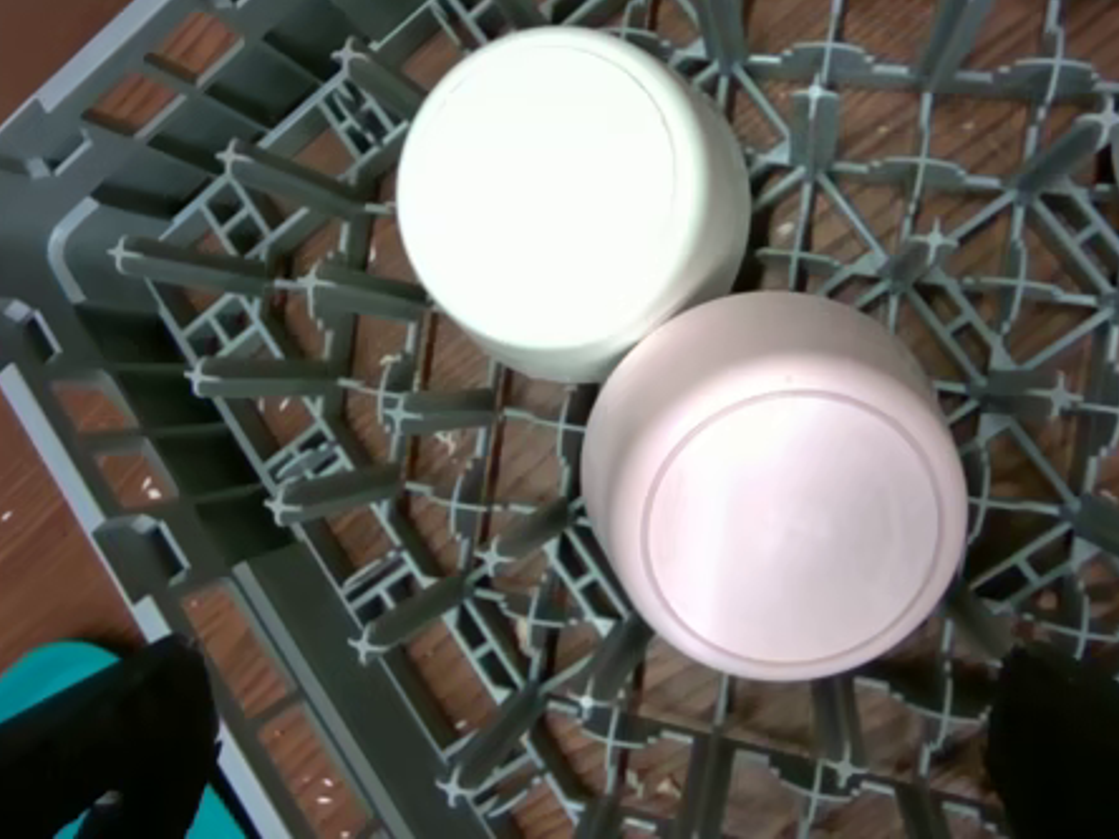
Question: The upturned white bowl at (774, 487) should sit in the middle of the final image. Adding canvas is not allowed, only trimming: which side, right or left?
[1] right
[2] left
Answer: 2

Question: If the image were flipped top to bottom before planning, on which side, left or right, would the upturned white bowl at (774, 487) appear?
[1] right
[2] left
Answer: 1

